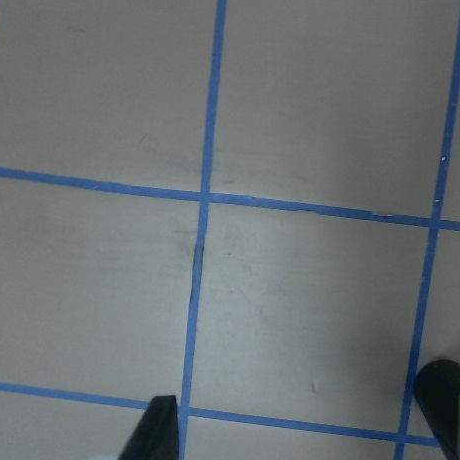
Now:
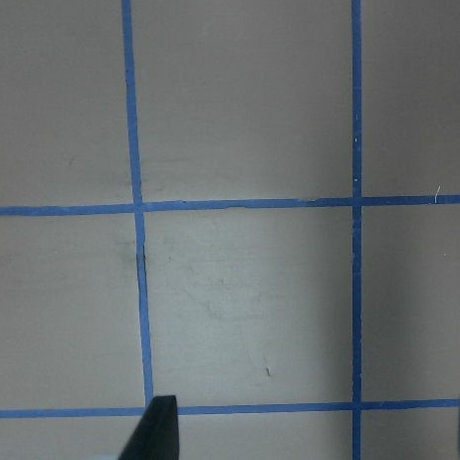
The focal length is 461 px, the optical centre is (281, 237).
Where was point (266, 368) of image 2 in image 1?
[311, 384]
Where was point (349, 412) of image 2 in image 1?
[393, 444]
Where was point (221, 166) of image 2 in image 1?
[298, 166]
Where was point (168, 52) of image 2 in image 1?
[261, 39]
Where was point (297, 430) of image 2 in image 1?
[334, 454]
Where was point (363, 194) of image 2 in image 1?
[443, 217]
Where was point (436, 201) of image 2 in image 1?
out of view
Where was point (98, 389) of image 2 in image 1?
[133, 380]
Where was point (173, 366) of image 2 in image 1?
[215, 368]
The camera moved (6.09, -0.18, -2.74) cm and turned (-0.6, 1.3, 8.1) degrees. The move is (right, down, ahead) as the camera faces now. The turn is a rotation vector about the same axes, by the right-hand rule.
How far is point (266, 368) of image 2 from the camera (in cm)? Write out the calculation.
Same point in image 1: (311, 384)
Lens distortion: small
Corrected for the turn = (311, 384) rotated by (0.6, -1.3, -8.1) degrees = (320, 374)
Shift in x = 320 - 266 = 54 px
Pixels from centre = 320 - 281 = 39 px
Depth = (focal length * move right - pixels from centre * move ahead) / shift = (461 * 6.09 - 39 * (-2.74)) / 54 = (2807.49 - (-106.86)) / 54 = 2914.35 / 54 = 54.0 cm
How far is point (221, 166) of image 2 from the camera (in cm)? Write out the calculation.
Same point in image 1: (298, 166)
Lens distortion: small
Corrected for the turn = (298, 166) rotated by (0.6, -1.3, -8.1) degrees = (277, 160)
Shift in x = 277 - 221 = 56 px
Pixels from centre = 277 - 281 = -4 px
Depth = (focal length * move right - pixels from centre * move ahead) / shift = (461 * 6.09 - (-4) * (-2.74)) / 56 = (2807.49 - 10.96) / 56 = 2796.53 / 56 = 49.9 cm
